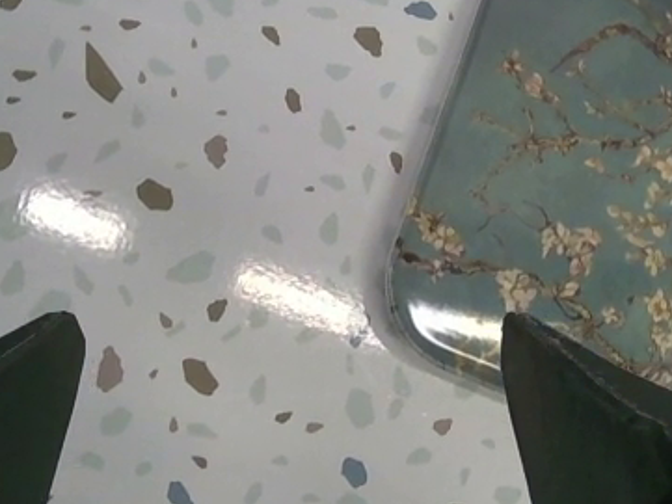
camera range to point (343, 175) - 389 mm
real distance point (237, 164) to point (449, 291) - 132 mm
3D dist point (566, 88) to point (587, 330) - 142 mm
